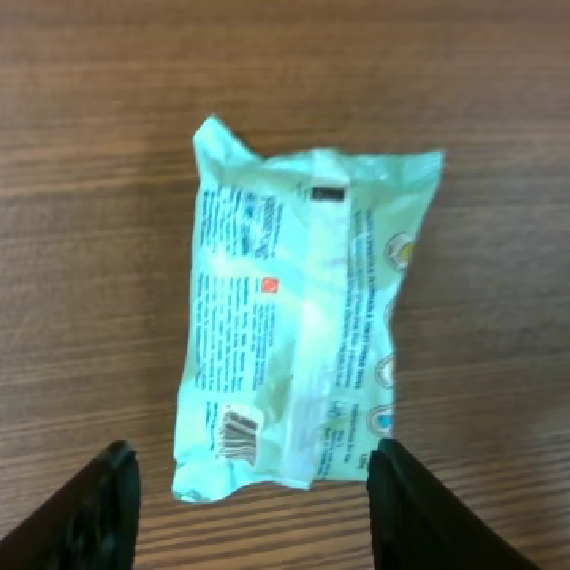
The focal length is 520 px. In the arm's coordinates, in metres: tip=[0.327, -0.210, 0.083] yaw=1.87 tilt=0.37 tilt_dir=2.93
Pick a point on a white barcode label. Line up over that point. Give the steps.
White barcode label: at (241, 417)
Where the gripper would land: (219, 378)
Gap right in the picture ≈ 0.006 m
Gap up in the picture ≈ -0.011 m
Picture right, in the arm's axes = (cos(yaw), sin(yaw)) = (cos(1.87), sin(1.87)) = (-0.295, 0.956)
Picture up, in the arm's axes = (-sin(yaw), cos(yaw)) = (-0.956, -0.295)
Move = gap right × picture right + gap up × picture up = 0.006 × (-0.295, 0.956) + (-0.011) × (-0.956, -0.295) = (0.009, 0.009) m
Target = tip + move = (0.327, -0.210) + (0.009, 0.009) = (0.336, -0.201) m
Length of the move = √(0.009² + 0.009²) = 0.013 m
Lined up before the move (within 0.02 m)? 0.013 < 0.02, so yes
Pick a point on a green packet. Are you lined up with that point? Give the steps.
Green packet: at (311, 214)
Where the gripper would land: (219, 378)
Gap right in the picture ≈ 0.025 m
Gap up in the picture ≈ 0.047 m
Picture right, in the arm's axes = (cos(yaw), sin(yaw)) = (cos(1.87), sin(1.87)) = (-0.295, 0.956)
Picture up, in the arm's axes = (-sin(yaw), cos(yaw)) = (-0.956, -0.295)
Move = gap right × picture right + gap up × picture up = 0.025 × (-0.295, 0.956) + 0.047 × (-0.956, -0.295) = (-0.052, 0.010) m
Target = tip + move = (0.327, -0.210) + (-0.052, 0.010) = (0.275, -0.200) m
Length of the move = √((-0.052)² + 0.010²) = 0.053 m
Lined up (within 0.02 m)? 0.053 ≥ 0.02, so no
